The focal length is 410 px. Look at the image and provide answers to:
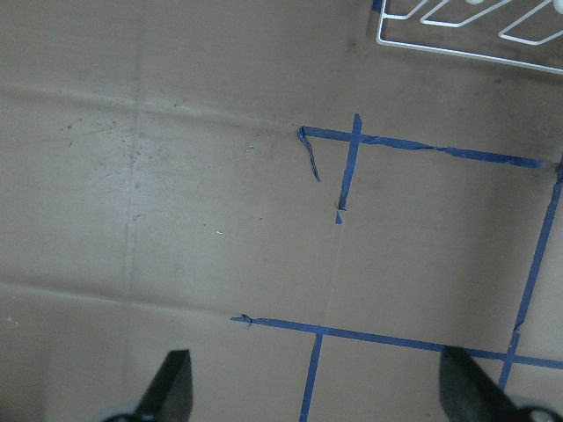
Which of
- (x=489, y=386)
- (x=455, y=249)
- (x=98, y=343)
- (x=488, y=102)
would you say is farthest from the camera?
(x=98, y=343)

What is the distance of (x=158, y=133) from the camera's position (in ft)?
1.535

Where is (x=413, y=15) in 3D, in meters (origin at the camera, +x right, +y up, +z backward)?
(0.136, 0.206, -0.433)

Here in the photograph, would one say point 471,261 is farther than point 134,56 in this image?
Yes

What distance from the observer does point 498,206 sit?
0.470 m

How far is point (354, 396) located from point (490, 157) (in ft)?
1.113

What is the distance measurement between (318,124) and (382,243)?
0.525ft

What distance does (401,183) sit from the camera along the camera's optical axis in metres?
0.469

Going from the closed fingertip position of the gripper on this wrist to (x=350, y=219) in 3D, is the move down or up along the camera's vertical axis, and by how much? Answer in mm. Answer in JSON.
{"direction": "up", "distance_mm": 47}

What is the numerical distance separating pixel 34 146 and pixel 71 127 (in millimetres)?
51

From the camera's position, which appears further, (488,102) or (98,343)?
(98,343)

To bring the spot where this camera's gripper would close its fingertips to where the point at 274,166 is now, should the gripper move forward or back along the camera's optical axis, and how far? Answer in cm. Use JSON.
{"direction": "forward", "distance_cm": 31.1}

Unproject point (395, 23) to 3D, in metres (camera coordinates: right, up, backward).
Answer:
(0.117, 0.199, -0.435)

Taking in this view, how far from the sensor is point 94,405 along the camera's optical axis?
54.2 cm

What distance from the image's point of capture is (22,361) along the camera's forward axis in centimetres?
53.3

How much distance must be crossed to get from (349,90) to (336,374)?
1.145 feet

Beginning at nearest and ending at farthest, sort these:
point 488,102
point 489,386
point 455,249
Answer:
point 489,386, point 488,102, point 455,249

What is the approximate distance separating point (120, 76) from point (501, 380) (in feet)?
1.935

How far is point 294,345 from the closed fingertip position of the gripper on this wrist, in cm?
37.2

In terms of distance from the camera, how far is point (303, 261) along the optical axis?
0.492 metres

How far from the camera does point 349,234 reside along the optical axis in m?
0.483

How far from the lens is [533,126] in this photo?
0.452 m

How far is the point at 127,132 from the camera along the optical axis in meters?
0.469

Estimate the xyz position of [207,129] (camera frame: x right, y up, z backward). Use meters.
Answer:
(-0.091, 0.090, -0.465)

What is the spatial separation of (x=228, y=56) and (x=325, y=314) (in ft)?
1.064

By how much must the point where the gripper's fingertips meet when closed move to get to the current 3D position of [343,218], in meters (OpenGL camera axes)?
(0.056, 0.048, -0.320)
